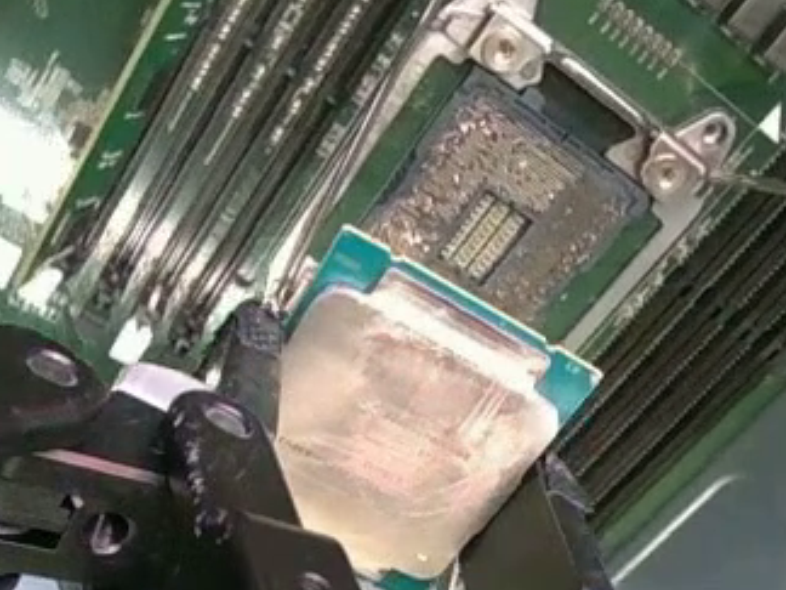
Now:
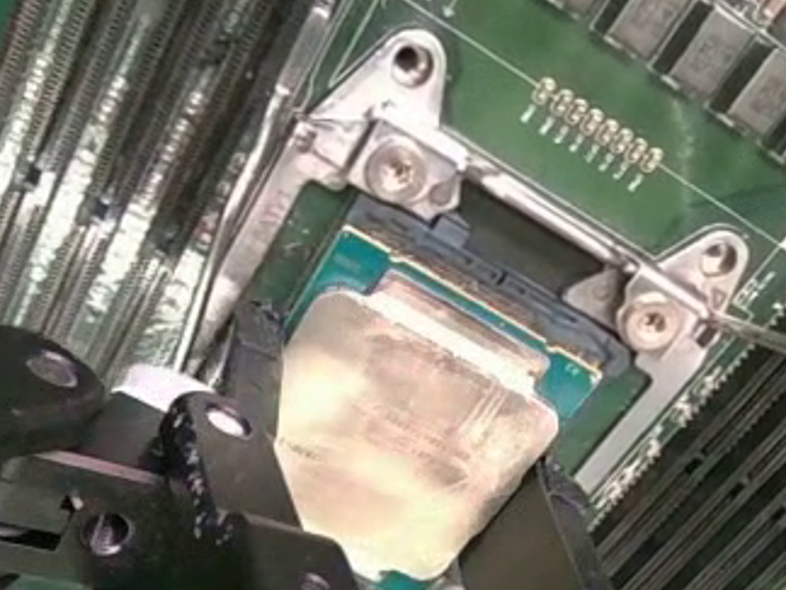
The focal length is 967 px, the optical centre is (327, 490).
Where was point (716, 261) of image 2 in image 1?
[713, 135]
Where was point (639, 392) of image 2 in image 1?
[652, 232]
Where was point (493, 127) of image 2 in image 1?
[569, 26]
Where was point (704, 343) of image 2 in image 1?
[701, 195]
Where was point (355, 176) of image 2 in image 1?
[473, 51]
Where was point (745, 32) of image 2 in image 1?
out of view
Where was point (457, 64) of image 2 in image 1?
out of view
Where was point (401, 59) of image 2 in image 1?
out of view
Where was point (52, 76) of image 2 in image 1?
out of view
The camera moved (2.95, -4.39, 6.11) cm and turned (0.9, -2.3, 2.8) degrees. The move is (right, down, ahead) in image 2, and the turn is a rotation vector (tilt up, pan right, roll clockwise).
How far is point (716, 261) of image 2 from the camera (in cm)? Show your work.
In image 1: (713, 135)
Lens distortion: small
Without the rotation = (713, 135) rotated by (-0.9, 2.3, -2.8) degrees = (739, 127)
Parallax in y = 127 - 261 = -134 px
Pixels from centre = 127 - 490 = -363 px
Depth = (focal length * move down - pixels from centre * move ahead) / parallax = (967 * (-4.39) - (-363) * 6.11) / (-134) = (-4245.13 - (-2217.93)) / (-134) = -2027.2 / (-134) = 15.1 cm
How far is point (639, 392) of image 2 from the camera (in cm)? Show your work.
In image 1: (652, 232)
Lens distortion: small
Without the rotation = (652, 232) rotated by (-0.9, 2.3, -2.8) degrees = (681, 228)
Parallax in y = 228 - 392 = -164 px
Pixels from centre = 228 - 490 = -262 px
Depth = (focal length * move down - pixels from centre * move ahead) / parallax = (967 * (-4.39) - (-262) * 6.11) / (-164) = (-4245.13 - (-1600.82)) / (-164) = -2644.31 / (-164) = 16.1 cm
